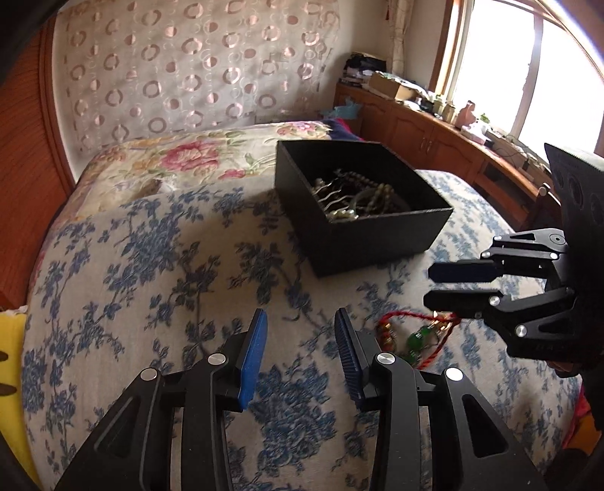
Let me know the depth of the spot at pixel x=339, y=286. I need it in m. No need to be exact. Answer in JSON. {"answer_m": 0.17}
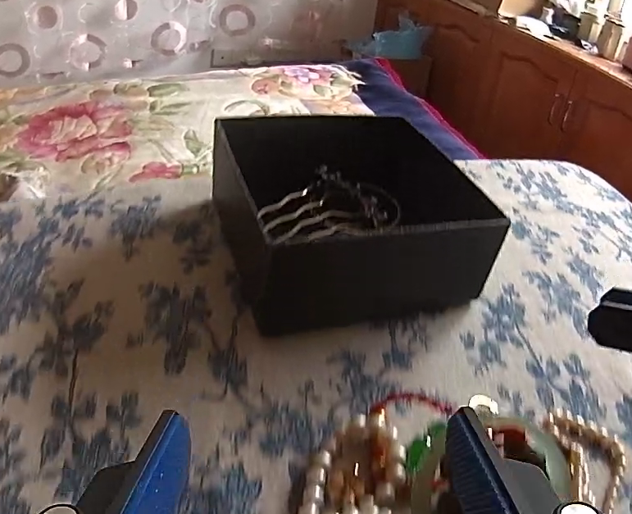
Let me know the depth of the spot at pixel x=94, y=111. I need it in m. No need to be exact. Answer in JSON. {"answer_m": 1.08}
